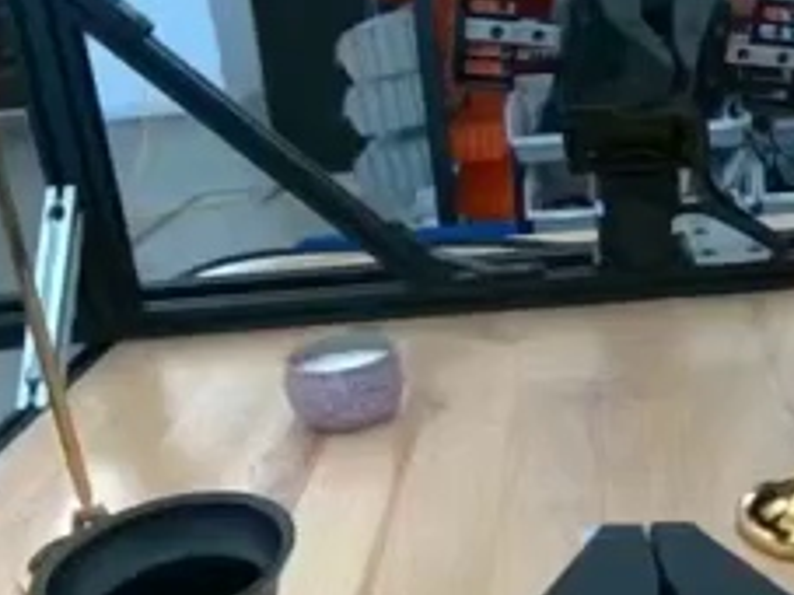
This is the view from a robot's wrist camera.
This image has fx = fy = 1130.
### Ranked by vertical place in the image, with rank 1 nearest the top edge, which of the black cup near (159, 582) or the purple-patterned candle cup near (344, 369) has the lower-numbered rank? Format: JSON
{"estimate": "the purple-patterned candle cup"}

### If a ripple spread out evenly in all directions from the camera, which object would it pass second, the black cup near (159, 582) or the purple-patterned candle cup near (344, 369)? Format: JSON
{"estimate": "the purple-patterned candle cup"}

